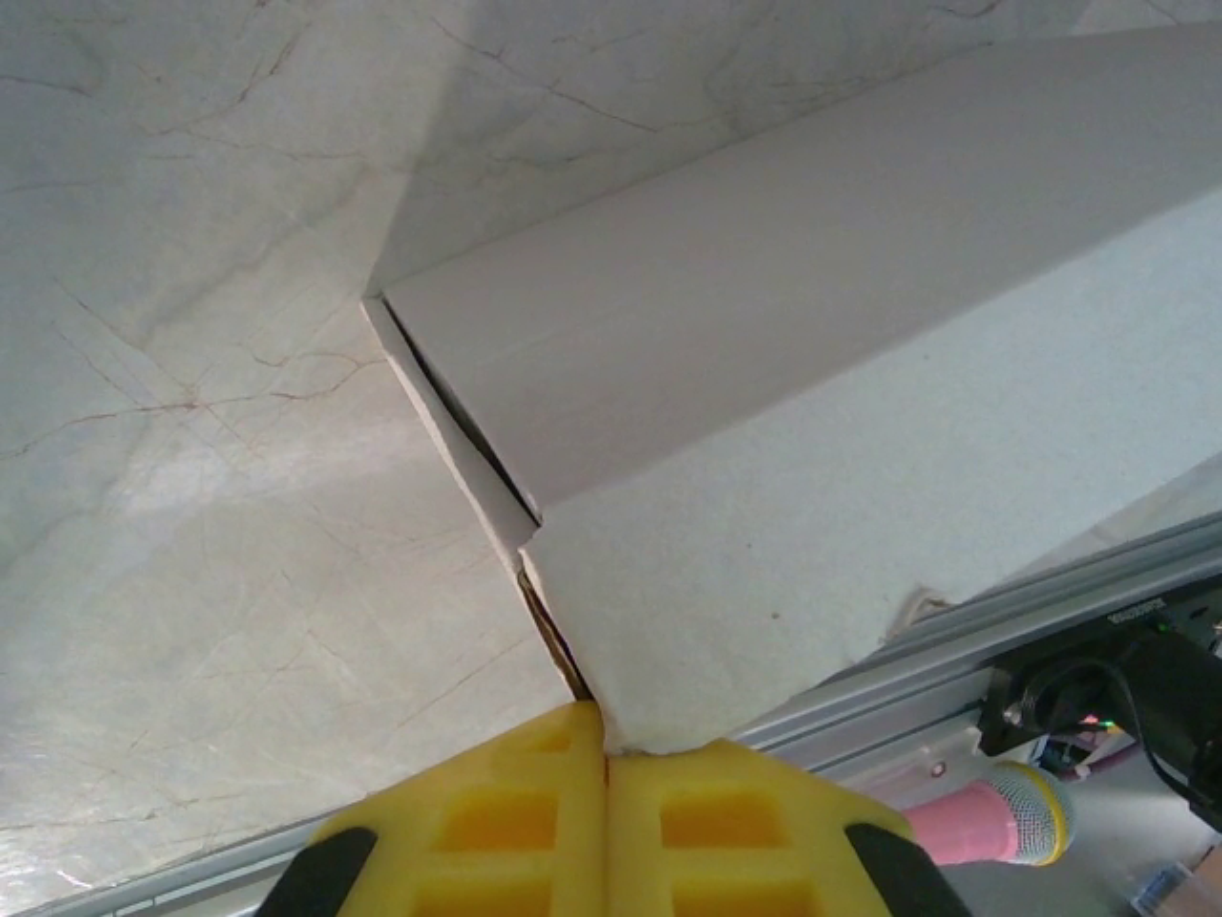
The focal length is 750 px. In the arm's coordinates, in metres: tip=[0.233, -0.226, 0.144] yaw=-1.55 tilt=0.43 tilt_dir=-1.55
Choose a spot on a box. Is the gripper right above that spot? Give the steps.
Box: pixel (795, 390)
Where the gripper would land: (397, 402)
Gap right in the image ≈ 0.023 m
Gap up in the image ≈ 0.044 m
Image right, in the arm's axes = (cos(yaw), sin(yaw)) = (cos(-1.55), sin(-1.55)) = (0.021, -1.000)
Image up, in the arm's axes = (-sin(yaw), cos(yaw)) = (1.000, 0.021)
Move = gap right · image right + gap up · image up = 0.023 · (0.021, -1.000) + 0.044 · (1.000, 0.021) = (0.044, -0.022) m
New position = tip + move = (0.233, -0.226) + (0.044, -0.022) = (0.277, -0.248) m
Distance to move = √(0.044² + (-0.022)²) = 0.049 m
Lined up (within 0.02 m)? 0.049 ≥ 0.02, so no
